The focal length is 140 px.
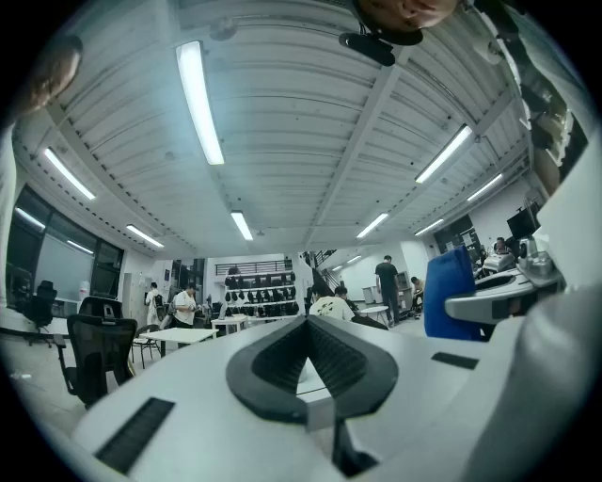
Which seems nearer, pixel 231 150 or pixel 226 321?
pixel 231 150

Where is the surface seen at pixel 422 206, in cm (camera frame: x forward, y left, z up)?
(318.6, -336.0, 106.5)

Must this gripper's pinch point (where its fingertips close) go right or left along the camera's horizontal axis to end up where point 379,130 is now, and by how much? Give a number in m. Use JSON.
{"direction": "right", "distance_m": 0.987}

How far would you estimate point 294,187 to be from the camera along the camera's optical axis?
2334mm

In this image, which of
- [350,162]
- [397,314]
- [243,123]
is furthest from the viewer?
[397,314]

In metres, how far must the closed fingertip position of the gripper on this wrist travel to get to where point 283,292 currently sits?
3.91

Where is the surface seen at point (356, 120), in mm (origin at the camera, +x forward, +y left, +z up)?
(1292, -632, 1476)

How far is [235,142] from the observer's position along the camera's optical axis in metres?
1.40

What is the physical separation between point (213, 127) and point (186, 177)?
1208 mm

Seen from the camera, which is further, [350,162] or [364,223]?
[364,223]

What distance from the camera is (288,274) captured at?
3.97 meters

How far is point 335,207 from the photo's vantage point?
3010 millimetres

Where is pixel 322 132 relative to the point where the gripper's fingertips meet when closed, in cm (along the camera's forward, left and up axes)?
(133.2, -23.0, 141.7)

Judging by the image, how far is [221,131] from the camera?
1217 millimetres

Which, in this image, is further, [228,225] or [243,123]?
[228,225]

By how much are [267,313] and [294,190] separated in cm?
314.3

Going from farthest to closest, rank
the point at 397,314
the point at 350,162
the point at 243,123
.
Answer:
the point at 397,314, the point at 350,162, the point at 243,123

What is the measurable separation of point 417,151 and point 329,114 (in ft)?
5.17

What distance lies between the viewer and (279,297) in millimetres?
3707

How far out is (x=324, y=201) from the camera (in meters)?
2.71

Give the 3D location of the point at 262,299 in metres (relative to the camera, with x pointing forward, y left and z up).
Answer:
(3.606, 1.070, -1.494)

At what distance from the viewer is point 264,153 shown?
1639 millimetres

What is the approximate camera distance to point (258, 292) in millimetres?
3649

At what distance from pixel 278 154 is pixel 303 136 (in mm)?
401

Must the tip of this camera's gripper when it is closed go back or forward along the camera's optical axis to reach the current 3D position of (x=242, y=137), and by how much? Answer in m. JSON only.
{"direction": "forward", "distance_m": 1.253}

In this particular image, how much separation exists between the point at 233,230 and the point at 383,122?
3577mm

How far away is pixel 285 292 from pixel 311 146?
343.3 centimetres
